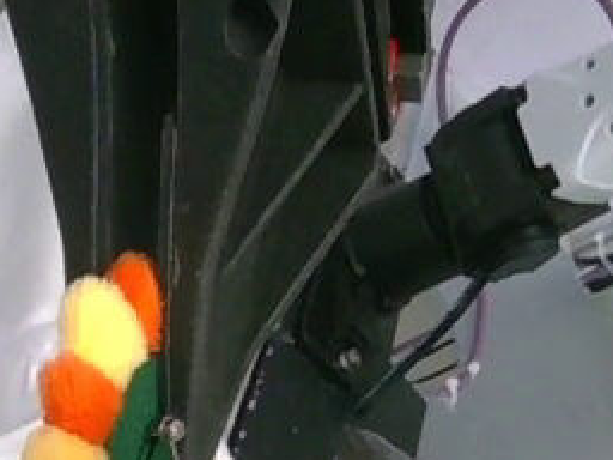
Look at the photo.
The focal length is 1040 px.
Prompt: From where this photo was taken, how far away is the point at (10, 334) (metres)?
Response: Its depth is about 0.386 metres.

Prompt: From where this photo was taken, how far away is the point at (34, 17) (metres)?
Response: Its depth is about 0.162 metres.

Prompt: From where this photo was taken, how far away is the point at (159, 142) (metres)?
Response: Its depth is about 0.172 metres.

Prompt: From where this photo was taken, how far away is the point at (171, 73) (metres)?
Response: Its depth is about 0.171 metres.

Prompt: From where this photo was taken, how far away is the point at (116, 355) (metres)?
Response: Its depth is about 0.155 metres.

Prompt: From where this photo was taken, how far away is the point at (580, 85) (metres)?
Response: Its depth is about 0.531 metres.

